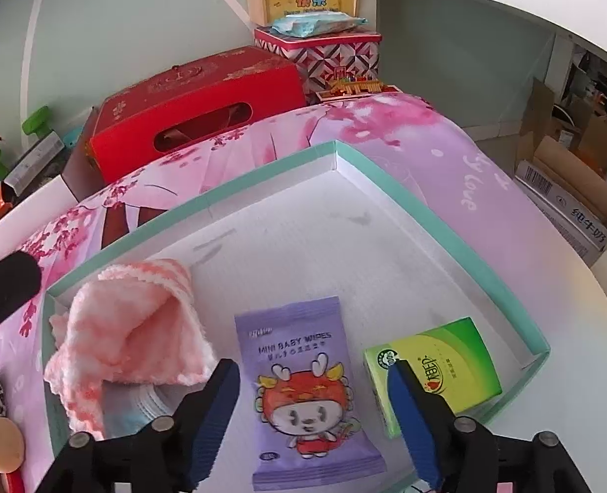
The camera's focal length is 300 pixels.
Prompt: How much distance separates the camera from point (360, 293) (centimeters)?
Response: 19.2 centimeters

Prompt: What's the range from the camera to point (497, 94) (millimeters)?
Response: 977 millimeters

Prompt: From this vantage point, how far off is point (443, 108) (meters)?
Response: 0.946 meters

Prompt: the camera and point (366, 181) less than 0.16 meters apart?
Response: Nope

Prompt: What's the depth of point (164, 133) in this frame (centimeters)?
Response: 39.6 centimeters

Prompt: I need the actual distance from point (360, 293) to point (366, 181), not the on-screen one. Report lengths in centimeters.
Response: 10.2 centimeters

